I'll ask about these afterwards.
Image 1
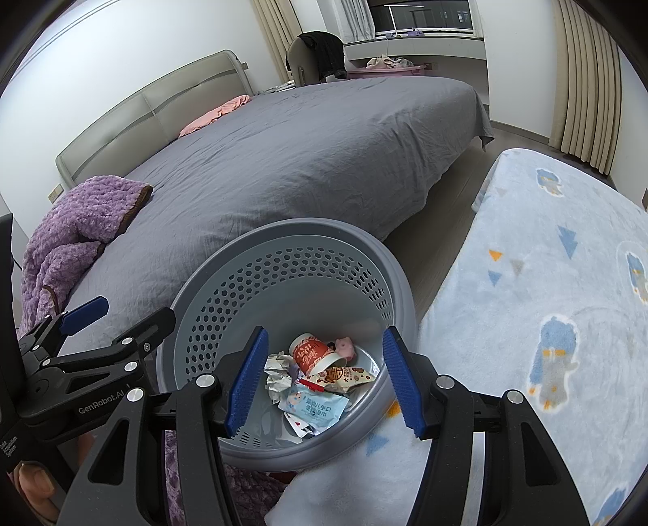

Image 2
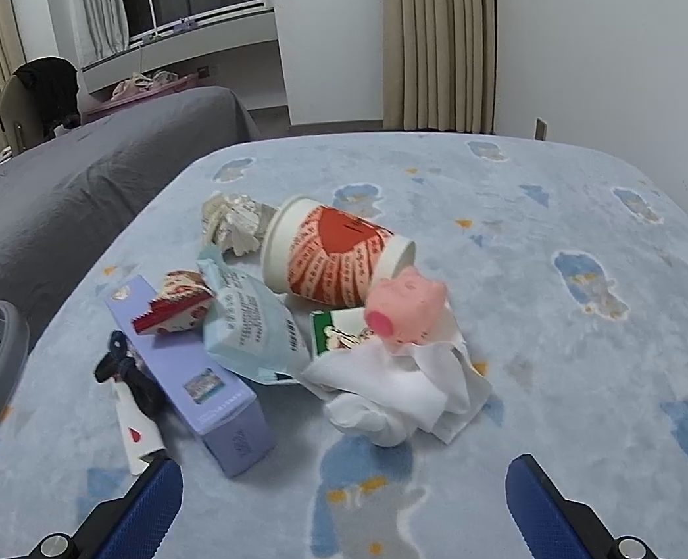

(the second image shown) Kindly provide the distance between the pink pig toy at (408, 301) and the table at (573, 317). Approximately 143 millimetres.
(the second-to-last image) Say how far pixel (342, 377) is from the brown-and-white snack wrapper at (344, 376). Approximately 5 millimetres.
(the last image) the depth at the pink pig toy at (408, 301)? Approximately 191 millimetres.
